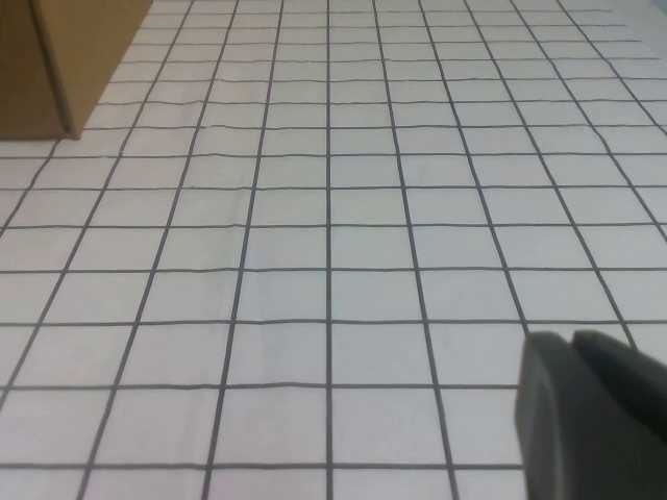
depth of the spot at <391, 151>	432 mm
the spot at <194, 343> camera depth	302 mm
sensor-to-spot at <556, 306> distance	317 mm
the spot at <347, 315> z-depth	314 mm
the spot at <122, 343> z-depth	303 mm
